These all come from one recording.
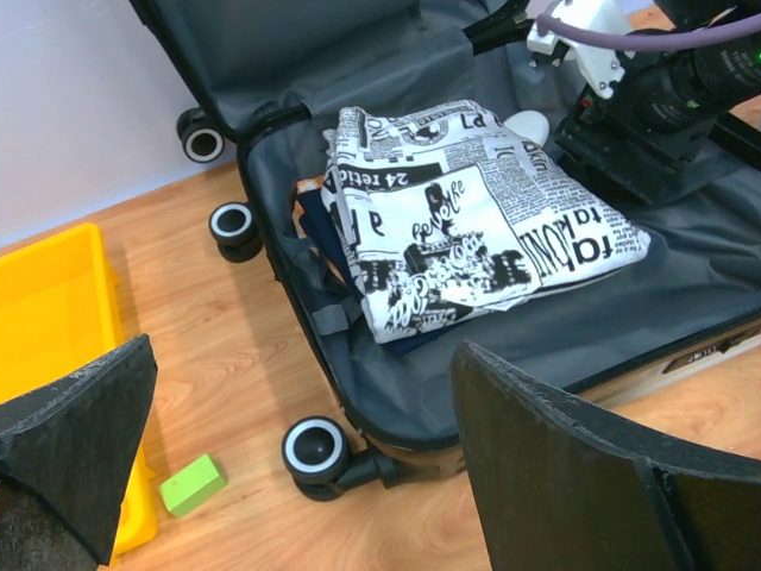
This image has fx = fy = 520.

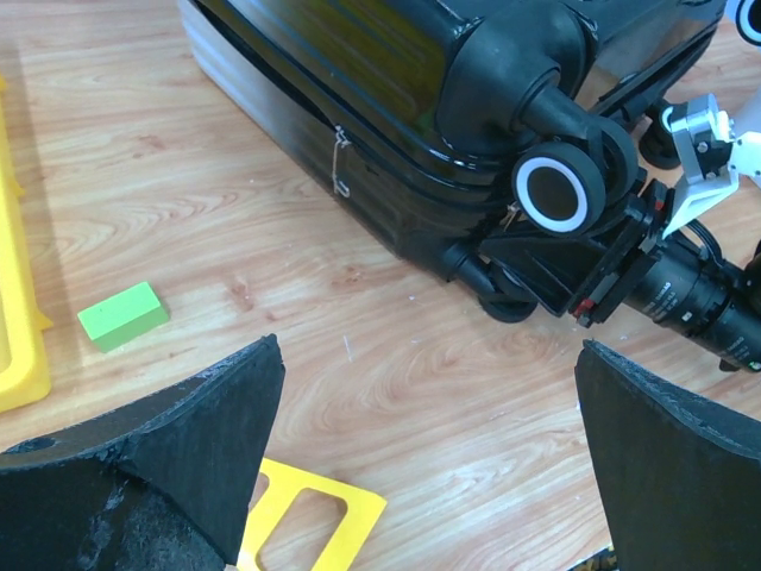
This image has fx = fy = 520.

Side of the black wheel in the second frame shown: right.
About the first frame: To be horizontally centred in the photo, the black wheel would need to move right.
